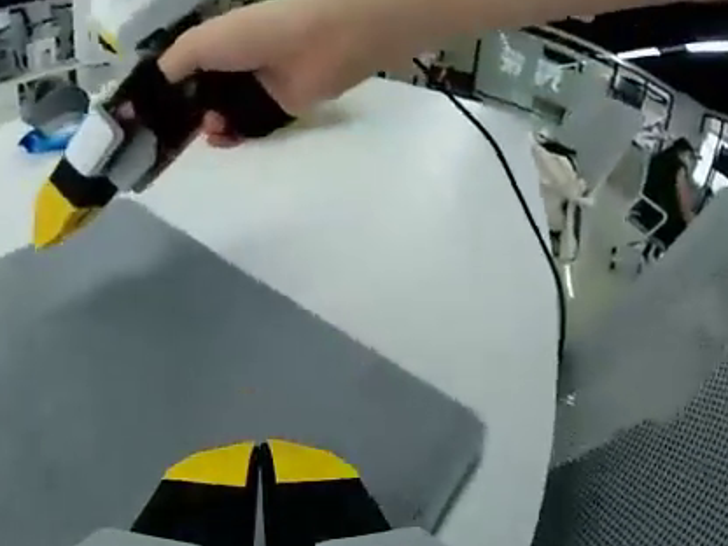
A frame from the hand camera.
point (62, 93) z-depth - 14.5 inches
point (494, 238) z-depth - 15.3 inches
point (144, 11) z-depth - 5.0 inches
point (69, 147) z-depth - 5.3 inches
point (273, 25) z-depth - 5.3 inches
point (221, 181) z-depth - 15.0 inches
